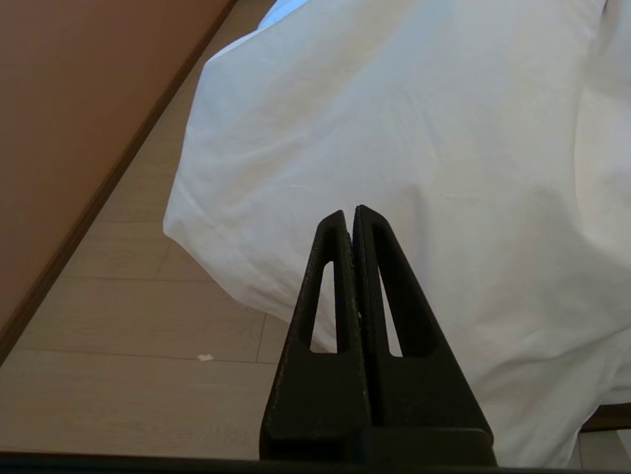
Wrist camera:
Prompt: So is pixel (x=386, y=135) further from the camera than 10 centimetres, would you say? Answer yes or no.
Response: Yes.

Prompt: Distance of pixel (x=353, y=74) relative to pixel (x=527, y=272)? Reply in plain English.
Response: The 3D distance between pixel (x=527, y=272) and pixel (x=353, y=74) comes to 16.7 centimetres.

Prompt: Please tell me the depth of pixel (x=570, y=395) as seen from the camera. Reply in plain English.
Response: The distance from the camera to pixel (x=570, y=395) is 31.0 centimetres.

Prompt: Pick the farther one: pixel (x=353, y=74) or pixel (x=254, y=368). Reply in plain English.
Response: In terms of distance to the camera, between pixel (x=353, y=74) and pixel (x=254, y=368) the larger belongs to pixel (x=254, y=368).

Prompt: Determine the distance from pixel (x=357, y=45) to pixel (x=2, y=77). Reply in plain English.
Response: The actual distance between pixel (x=357, y=45) and pixel (x=2, y=77) is close to 98.6 centimetres.

